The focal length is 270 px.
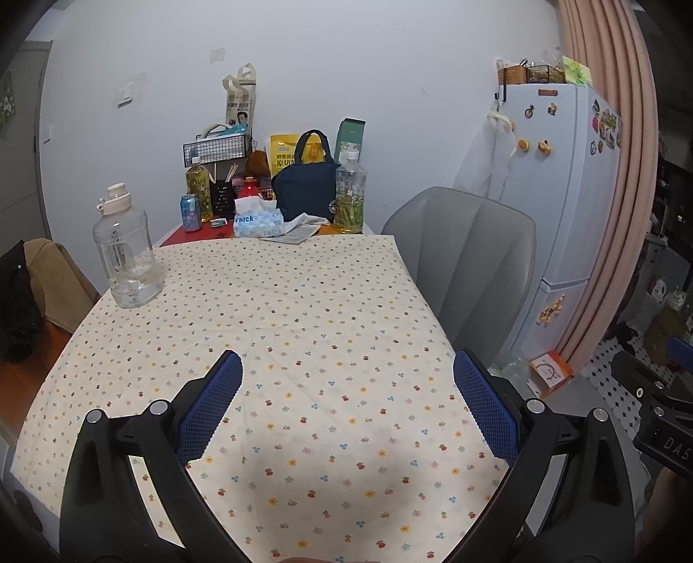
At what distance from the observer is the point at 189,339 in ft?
1.138

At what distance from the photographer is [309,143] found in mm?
839

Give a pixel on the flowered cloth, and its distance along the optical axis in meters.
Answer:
[277,303], 0.444 meters

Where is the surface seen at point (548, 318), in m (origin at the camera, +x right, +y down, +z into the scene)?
(0.958, 0.192, 0.982)

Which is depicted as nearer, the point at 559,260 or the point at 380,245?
the point at 380,245

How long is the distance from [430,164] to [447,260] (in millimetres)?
617

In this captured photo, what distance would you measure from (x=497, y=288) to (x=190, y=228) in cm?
90.4

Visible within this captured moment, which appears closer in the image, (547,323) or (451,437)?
(451,437)

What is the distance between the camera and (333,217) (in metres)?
0.816

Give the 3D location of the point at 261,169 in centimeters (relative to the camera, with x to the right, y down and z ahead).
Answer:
(-33.2, -42.3, 95.5)

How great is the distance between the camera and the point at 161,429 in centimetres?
5.3

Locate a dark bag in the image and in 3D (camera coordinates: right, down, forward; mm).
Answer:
[306, 186], at (-120, -271, 761)

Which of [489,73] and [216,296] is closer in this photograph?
[216,296]

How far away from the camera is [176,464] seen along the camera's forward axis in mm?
42

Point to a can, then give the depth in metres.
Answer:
(191, 212), 0.713 metres

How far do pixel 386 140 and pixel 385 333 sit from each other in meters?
0.945

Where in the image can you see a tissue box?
[258,223]

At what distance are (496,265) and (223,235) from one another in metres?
0.763

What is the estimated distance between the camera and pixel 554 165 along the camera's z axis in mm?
752

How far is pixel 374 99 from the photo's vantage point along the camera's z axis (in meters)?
0.943

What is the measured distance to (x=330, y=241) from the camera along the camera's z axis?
0.688 meters

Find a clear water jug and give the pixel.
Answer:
(128, 256)
